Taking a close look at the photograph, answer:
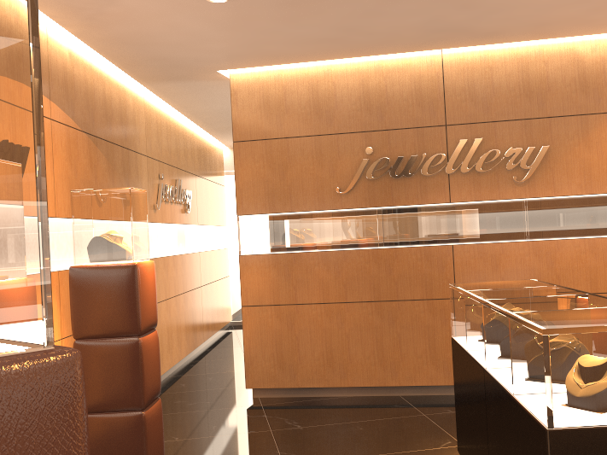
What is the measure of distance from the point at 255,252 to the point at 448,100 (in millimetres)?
2426

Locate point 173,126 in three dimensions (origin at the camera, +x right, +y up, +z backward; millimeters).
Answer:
(-1705, 1328, -10083)

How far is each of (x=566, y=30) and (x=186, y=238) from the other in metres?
5.90

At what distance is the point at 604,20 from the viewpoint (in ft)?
20.8

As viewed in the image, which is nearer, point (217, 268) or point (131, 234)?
point (131, 234)

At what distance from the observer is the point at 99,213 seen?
5097mm

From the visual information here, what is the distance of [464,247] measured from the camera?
23.5ft

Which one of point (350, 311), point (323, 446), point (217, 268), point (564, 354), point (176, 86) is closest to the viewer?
point (564, 354)

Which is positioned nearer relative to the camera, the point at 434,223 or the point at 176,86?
the point at 434,223

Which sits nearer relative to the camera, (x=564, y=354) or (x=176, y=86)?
(x=564, y=354)

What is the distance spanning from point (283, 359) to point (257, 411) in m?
0.65

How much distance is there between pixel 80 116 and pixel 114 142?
0.94 m

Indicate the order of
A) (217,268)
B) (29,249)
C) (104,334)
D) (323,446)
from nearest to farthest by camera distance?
(29,249) → (104,334) → (323,446) → (217,268)

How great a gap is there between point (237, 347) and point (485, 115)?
5747mm

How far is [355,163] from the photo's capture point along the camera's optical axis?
7.41 m

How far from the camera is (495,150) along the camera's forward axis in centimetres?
705

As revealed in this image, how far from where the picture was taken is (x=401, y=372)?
7.31 m

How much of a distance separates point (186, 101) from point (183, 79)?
1.23m

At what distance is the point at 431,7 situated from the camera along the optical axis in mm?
5743

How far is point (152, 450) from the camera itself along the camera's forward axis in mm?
5118

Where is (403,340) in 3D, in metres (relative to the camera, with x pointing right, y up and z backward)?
(0.97, -1.09, -7.31)

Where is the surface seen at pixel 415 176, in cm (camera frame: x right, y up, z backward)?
(108, 50, -727)

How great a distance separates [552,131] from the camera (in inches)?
274
